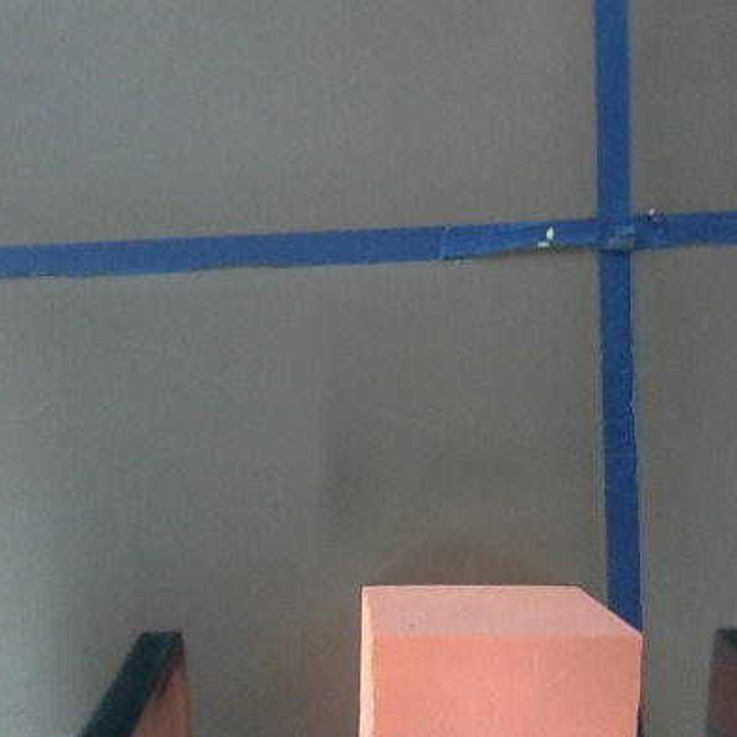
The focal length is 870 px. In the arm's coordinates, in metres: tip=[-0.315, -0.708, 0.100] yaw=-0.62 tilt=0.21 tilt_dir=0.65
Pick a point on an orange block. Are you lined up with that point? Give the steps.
Orange block: at (499, 691)
Going straight down, the gripper lands at: (423, 607)
Offset right in the picture ≈ 0.015 m
Offset up in the picture ≈ -0.016 m
Picture right, in the arm's axes = (cos(yaw), sin(yaw)) = (cos(-0.62), sin(-0.62)) = (0.814, -0.581)
Picture up, in the arm's axes = (-sin(yaw), cos(yaw)) = (0.581, 0.814)
Move = offset right × picture right + offset up × picture up = 0.015 × (0.814, -0.581) + (-0.016) × (0.581, 0.814) = (0.003, -0.022) m
Goal = tip + move = (-0.315, -0.708) + (0.003, -0.022) = (-0.312, -0.730) m
Distance to move = √(0.003² + (-0.022)²) = 0.022 m
Lined up (within 0.02 m)? 0.022 ≥ 0.02, so no
